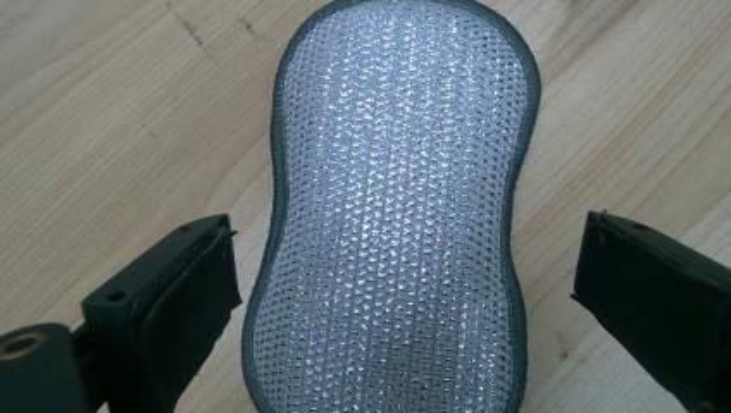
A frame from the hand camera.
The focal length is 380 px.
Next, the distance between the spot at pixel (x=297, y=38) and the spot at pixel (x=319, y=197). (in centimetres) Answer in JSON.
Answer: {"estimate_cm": 6.5}
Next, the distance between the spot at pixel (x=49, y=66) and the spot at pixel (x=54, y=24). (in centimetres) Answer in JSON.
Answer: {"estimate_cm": 2.1}
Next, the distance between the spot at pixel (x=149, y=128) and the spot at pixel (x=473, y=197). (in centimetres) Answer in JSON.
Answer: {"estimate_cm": 14.1}
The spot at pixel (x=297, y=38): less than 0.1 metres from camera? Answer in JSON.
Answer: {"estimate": false}
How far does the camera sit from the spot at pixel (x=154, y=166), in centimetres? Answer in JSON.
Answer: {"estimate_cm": 16.1}
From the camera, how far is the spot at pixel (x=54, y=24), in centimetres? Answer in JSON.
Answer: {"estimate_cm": 17.7}
